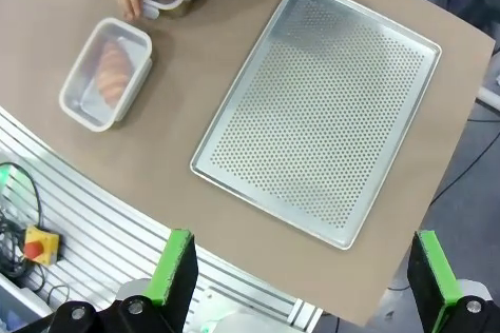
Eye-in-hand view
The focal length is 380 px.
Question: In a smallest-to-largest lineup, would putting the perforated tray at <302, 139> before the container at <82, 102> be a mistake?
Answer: yes

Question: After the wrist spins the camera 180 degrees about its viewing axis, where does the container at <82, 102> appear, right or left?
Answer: right

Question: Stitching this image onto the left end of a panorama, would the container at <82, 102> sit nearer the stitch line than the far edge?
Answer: no

